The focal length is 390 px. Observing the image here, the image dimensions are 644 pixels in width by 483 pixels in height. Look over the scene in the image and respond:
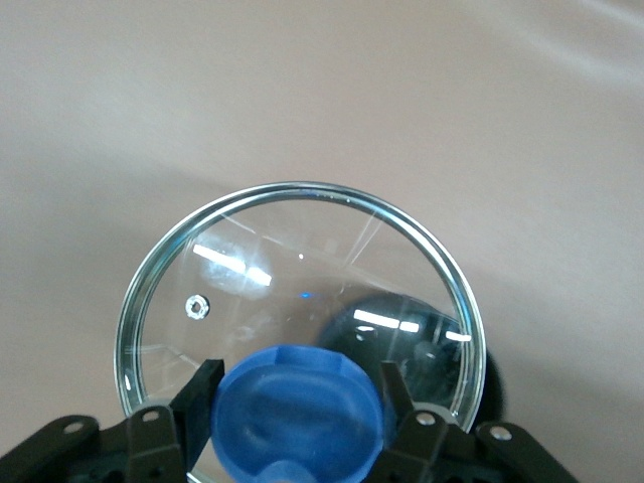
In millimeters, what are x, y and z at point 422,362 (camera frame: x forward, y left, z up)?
(238, -59, -72)

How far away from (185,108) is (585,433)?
518 millimetres

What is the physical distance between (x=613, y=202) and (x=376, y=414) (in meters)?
0.378

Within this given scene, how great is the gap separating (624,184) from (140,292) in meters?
0.436

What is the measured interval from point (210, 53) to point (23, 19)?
0.182 meters

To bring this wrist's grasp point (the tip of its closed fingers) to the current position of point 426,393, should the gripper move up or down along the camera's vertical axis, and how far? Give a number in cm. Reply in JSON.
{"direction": "down", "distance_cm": 2.3}

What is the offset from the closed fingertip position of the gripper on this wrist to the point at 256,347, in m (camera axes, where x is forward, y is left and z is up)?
(0.190, 0.052, -0.030)

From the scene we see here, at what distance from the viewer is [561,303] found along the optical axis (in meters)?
0.387

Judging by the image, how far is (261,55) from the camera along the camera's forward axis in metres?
0.374

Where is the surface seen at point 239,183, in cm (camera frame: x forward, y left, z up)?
(38.2, 8.3, 6.1)

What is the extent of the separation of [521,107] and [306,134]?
0.210 meters

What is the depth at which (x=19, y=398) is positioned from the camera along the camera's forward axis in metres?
0.400

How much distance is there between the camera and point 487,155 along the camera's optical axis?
378mm

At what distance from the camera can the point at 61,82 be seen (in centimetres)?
37.7

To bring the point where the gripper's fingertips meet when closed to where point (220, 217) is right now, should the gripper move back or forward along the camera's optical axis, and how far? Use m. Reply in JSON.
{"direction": "forward", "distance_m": 0.020}

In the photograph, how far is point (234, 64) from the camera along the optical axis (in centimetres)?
37.5

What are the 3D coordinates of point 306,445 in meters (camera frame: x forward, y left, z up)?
(0.131, 0.006, -0.068)

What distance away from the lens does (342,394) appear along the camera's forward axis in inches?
5.13

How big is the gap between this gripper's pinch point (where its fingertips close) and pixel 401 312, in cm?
16.3

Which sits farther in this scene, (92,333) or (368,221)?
(92,333)

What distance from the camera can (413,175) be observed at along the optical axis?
0.380 metres

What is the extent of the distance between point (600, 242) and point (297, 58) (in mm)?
347

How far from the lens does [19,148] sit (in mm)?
382
